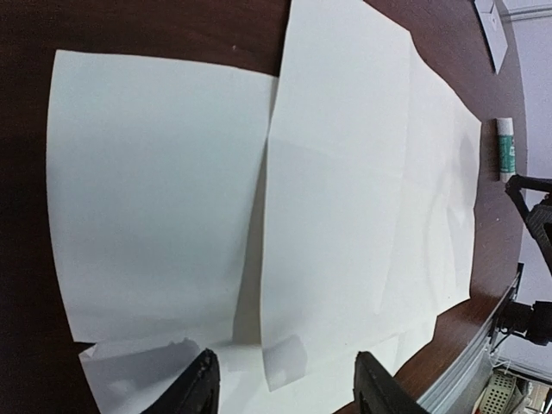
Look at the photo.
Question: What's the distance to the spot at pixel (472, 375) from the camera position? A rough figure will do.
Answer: That's 16 in.

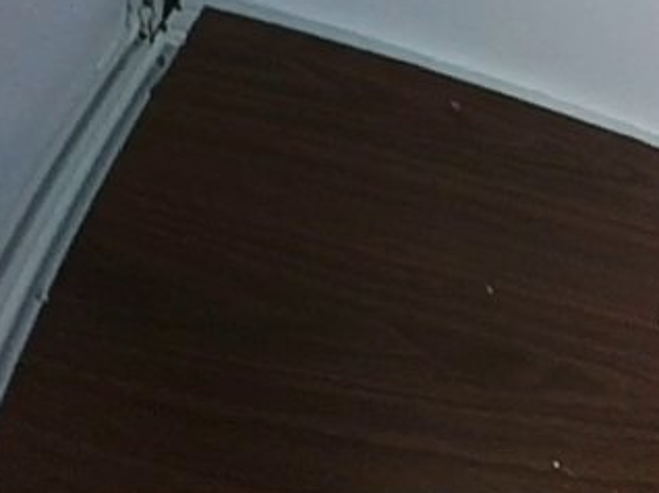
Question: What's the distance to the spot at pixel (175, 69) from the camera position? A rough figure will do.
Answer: That's 18 in.

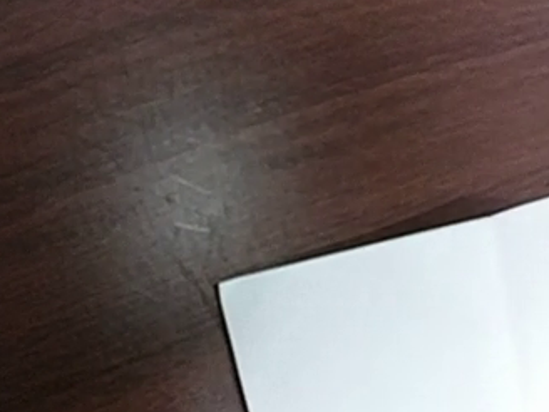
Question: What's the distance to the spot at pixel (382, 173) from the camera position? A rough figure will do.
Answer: That's 6 in.

